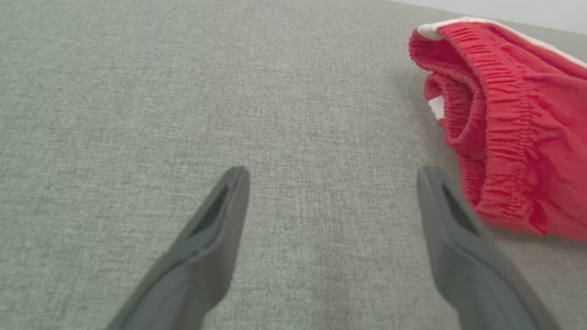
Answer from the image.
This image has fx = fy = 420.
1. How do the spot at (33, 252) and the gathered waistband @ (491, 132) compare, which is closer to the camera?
The spot at (33, 252).
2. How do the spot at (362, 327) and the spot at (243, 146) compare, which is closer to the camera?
The spot at (362, 327).
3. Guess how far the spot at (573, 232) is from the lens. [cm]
17.7 cm.
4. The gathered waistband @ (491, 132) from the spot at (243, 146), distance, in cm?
11.3 cm.
